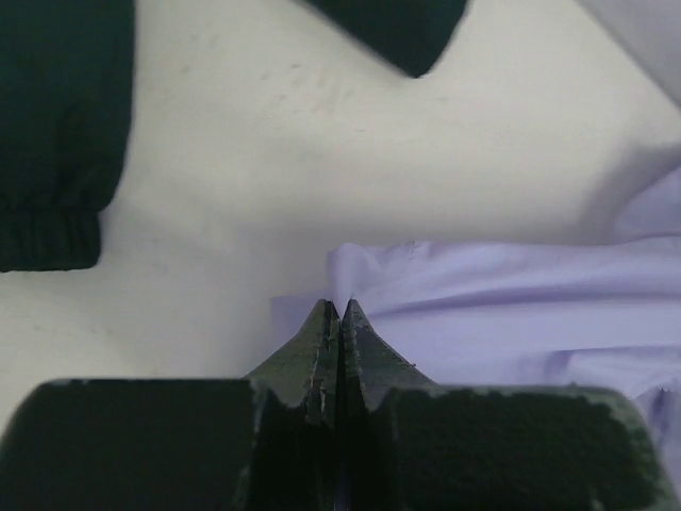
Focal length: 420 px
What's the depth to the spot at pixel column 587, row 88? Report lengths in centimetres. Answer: 38.6 cm
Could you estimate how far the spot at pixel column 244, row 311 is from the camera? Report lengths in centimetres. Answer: 25.0 cm
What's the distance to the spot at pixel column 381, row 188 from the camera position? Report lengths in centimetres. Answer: 29.2 cm
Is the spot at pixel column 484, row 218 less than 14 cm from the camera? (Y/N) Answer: N
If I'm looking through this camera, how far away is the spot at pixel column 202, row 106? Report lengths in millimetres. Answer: 247 mm
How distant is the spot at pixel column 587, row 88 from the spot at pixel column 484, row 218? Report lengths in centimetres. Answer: 18.3 cm
